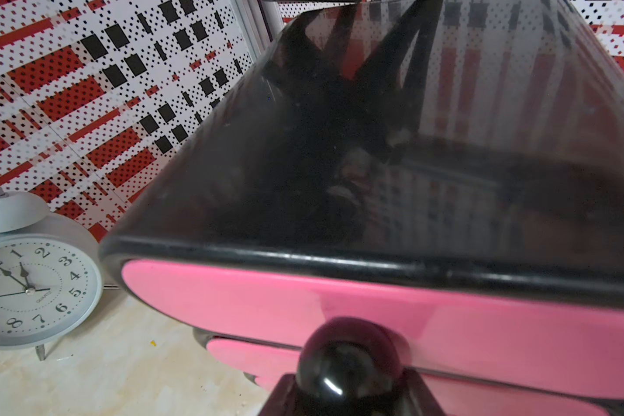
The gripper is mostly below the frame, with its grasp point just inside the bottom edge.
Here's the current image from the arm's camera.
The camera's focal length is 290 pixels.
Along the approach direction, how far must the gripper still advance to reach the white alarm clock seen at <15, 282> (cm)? 14.6
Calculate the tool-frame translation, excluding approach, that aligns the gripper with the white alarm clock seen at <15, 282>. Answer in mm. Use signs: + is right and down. [-294, 69]
